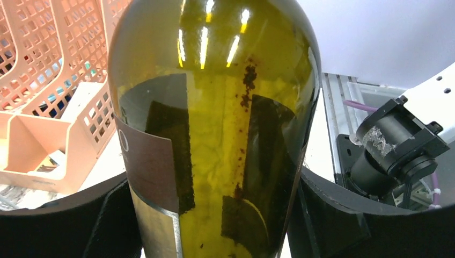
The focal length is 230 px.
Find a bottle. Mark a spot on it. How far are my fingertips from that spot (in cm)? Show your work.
Where the fingertips would meet: pixel (218, 161), depth ~ 14.9 cm
Bottle: pixel (213, 65), depth ~ 5.7 cm
Ahead = object depth - fingertip depth = 5.7 - 14.9 = -9.2 cm
Right of the fingertips ~ 0.3 cm
Down from the fingertips ~ -3.5 cm
Total distance = sqrt(ahead**2 + right**2 + down**2) = sqrt((-9.2)**2 + 0.3**2 + (-3.5)**2) = 9.8 cm
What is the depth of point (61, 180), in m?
0.307
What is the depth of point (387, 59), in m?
0.538
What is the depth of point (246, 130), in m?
0.063
